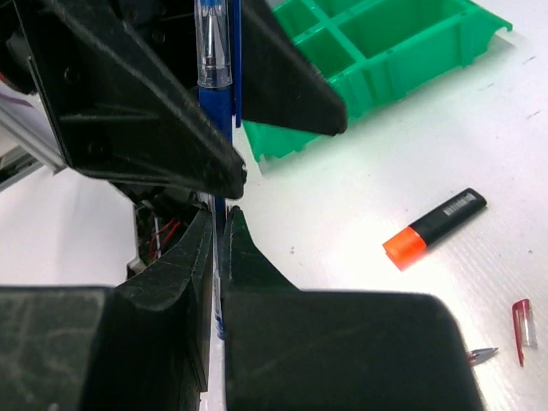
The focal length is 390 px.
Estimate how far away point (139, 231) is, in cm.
58.1
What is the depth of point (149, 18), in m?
0.171
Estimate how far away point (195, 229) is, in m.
0.119
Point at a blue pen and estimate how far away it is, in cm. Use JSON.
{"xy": [220, 103], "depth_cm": 12.1}
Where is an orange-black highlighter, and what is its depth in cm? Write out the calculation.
Pixel: (406, 246)
Endpoints: (391, 258), (479, 195)
Span in the image = √((479 − 391)² + (258 − 195)²) = 108 px
Physical span ≈ 10.6 cm
Distance from the camera = focal length × physical span ÷ span in the image = 390 × 10.6 ÷ 108 = 38.3 cm
